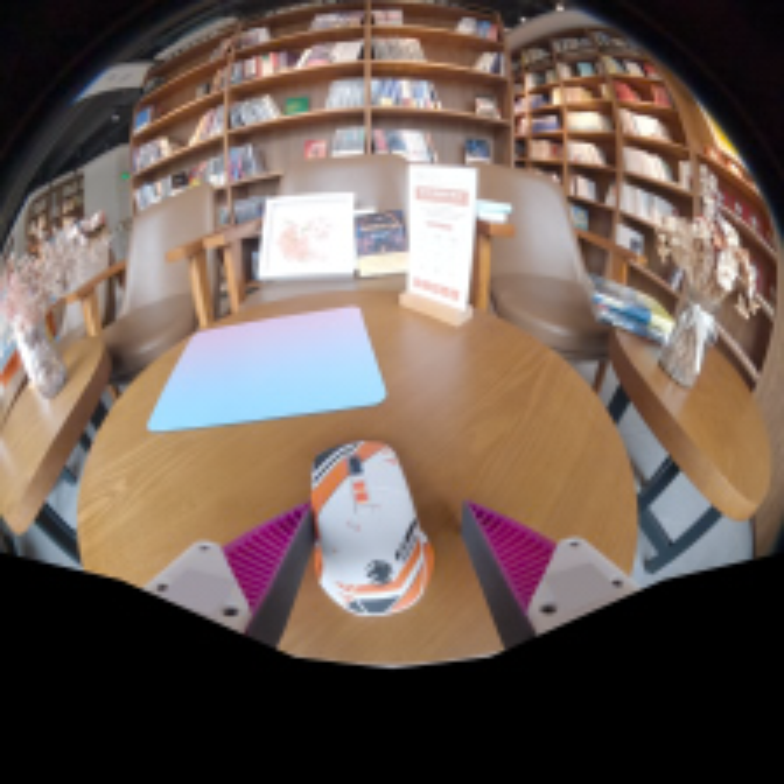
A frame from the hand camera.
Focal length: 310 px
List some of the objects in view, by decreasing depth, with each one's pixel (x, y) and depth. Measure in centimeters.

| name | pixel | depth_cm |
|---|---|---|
| dark book | [474, 148] | 137.9 |
| brown leather chair | [540, 285] | 83.8 |
| dark book | [379, 239] | 82.5 |
| white framed picture | [302, 236] | 81.6 |
| brown leather chair | [159, 309] | 76.2 |
| pink blue mouse pad | [306, 362] | 33.2 |
| white sign with wooden base | [442, 201] | 32.7 |

